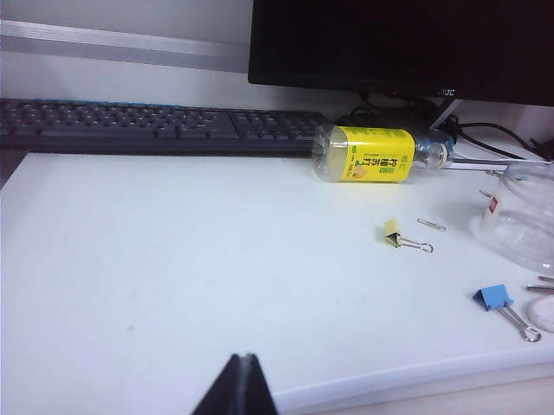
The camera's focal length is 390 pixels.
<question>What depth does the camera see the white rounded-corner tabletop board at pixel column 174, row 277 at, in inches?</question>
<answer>I'd say 11.1 inches.</answer>
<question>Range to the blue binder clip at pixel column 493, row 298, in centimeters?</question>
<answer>Roughly 30.0 centimeters.</answer>
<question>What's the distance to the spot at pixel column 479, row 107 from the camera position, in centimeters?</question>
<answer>Its depth is about 68.9 centimeters.</answer>
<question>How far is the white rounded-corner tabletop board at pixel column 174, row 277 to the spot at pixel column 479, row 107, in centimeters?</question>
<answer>Approximately 62.5 centimeters.</answer>
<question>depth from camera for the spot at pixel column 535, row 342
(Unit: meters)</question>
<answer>Looks like 0.275 meters.</answer>
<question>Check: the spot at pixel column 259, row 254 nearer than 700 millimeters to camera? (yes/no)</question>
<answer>yes</answer>
